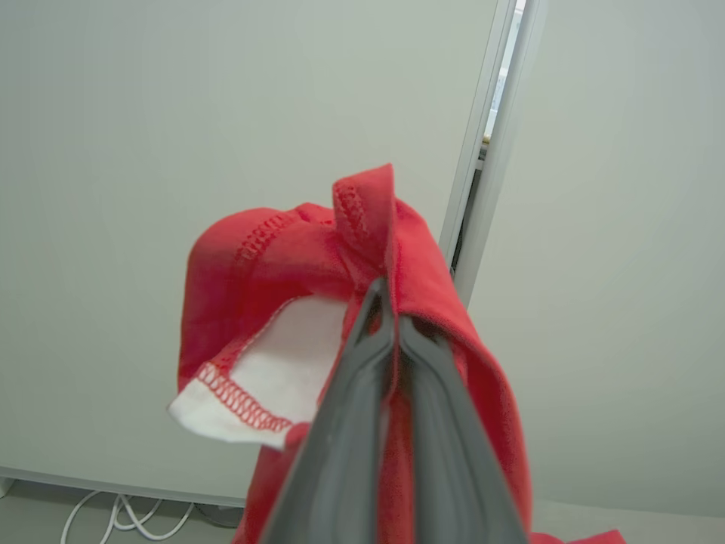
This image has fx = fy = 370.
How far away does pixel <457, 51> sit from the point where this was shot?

Around 0.533 m.

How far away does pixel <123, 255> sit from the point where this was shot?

Around 0.593 m.

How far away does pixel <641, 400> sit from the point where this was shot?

Around 0.659 m.

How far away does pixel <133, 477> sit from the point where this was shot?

Around 0.676 m.

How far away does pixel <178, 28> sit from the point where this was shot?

Around 0.525 m.

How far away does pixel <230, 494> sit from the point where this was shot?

Around 0.691 m.

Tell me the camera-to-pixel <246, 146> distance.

Around 0.562 m.

